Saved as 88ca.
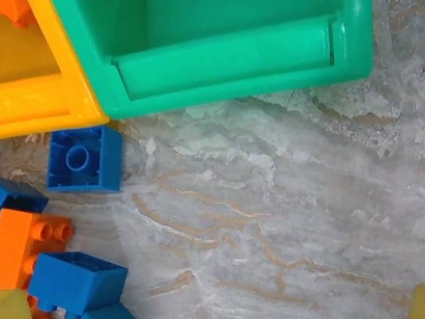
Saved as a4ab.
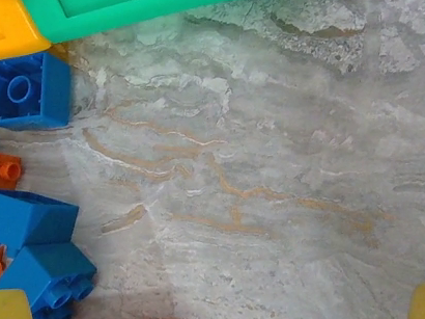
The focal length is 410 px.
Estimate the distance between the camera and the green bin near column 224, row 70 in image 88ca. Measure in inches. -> Estimated at 6.8 inches.
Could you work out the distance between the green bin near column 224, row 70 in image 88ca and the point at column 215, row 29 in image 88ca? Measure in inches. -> I'd say 2.1 inches.
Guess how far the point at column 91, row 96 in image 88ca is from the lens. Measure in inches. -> The depth is 7.4 inches.
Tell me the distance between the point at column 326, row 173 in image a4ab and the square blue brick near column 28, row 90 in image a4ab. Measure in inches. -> Around 5.4 inches, point to point.
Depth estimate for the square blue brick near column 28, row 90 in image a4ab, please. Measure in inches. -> It's 7.3 inches away.
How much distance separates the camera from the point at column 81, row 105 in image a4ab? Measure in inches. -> It's 8.0 inches away.
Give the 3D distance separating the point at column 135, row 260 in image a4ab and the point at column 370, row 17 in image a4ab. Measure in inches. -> Roughly 5.7 inches.
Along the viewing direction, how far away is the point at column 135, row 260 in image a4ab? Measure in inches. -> It's 7.1 inches away.
